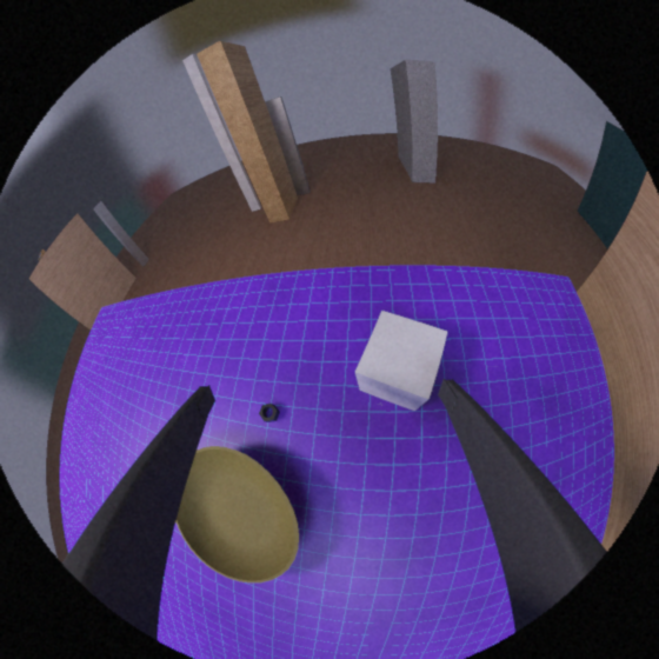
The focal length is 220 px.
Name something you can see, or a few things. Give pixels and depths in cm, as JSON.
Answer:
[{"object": "bowl", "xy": [237, 517], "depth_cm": 13.9}, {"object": "nut", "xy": [265, 411], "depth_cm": 18.9}, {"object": "cube", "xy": [400, 360], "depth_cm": 14.0}]

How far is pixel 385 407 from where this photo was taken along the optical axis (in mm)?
175

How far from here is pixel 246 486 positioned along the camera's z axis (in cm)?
15.4

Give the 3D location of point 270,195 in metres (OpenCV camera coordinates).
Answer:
(-0.422, -0.948, 1.334)

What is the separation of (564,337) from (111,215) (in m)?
3.063

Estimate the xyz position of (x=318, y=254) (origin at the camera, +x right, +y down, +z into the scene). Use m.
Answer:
(-0.065, -0.437, 1.242)

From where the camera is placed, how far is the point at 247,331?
9.54 inches

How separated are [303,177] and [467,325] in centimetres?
190.5

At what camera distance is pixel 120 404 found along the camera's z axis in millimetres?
229

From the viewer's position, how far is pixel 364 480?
147mm

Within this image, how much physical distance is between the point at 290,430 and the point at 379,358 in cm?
10.4

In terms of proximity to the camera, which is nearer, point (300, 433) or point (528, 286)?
point (300, 433)

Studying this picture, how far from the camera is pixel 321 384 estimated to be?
196 mm

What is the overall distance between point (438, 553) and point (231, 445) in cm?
21.5

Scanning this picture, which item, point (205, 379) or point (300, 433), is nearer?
point (300, 433)

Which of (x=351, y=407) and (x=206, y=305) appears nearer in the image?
(x=351, y=407)

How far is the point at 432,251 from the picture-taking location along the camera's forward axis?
1101 millimetres

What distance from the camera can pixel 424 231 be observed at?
3.921 feet
